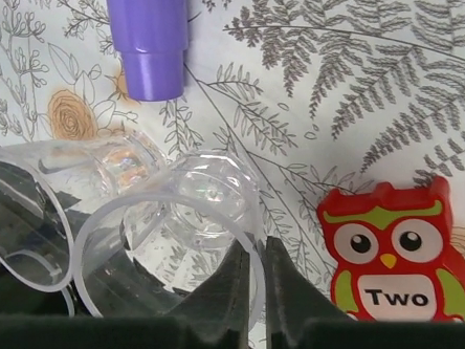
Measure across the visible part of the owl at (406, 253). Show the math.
Real span ≈ 4.4 cm
Edges: (338, 264), (454, 247)
Apparent span = √((454 − 338)² + (264 − 247)²) = 117 px
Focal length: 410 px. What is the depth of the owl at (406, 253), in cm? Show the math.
Depth = focal length × real span / apparent span = 410 × 4.4 / 117 = 15.4 cm
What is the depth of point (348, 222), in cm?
15.9
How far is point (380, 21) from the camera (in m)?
0.146
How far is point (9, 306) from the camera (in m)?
0.252
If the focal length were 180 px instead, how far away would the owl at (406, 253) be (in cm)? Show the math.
Depth = focal length × real span / apparent span = 180 × 4.4 / 117 = 6.8 cm
